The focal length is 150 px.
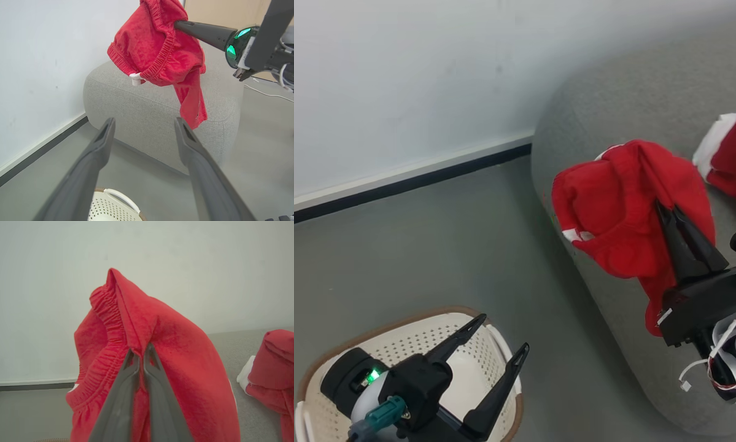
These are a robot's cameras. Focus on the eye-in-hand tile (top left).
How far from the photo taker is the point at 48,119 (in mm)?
606

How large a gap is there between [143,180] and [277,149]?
660mm

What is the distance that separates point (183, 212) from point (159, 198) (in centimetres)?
8.9

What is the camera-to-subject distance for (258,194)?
52.0 cm

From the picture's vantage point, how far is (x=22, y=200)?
0.468 meters

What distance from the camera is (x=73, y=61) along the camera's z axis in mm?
620

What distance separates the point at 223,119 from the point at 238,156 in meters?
0.380

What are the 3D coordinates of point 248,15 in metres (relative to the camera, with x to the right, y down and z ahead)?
(0.731, -0.683, 1.055)

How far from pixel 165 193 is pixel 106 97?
40.8 centimetres

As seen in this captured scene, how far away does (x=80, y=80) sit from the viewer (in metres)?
0.680

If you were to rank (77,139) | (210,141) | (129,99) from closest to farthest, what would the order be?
1. (210,141)
2. (129,99)
3. (77,139)

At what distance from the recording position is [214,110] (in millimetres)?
400

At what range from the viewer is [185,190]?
21.22 inches

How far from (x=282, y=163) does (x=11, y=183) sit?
112.1 cm

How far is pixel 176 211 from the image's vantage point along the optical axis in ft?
1.577

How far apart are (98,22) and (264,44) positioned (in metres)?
0.685

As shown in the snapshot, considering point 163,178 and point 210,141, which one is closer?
point 210,141

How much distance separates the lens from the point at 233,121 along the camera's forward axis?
1.345 ft

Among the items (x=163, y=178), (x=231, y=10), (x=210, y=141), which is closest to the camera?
(x=210, y=141)

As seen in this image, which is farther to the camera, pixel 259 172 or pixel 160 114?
pixel 259 172

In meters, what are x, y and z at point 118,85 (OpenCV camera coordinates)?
(-0.090, -0.080, 0.486)

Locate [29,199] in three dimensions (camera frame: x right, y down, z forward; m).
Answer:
(-0.411, 0.311, 0.474)
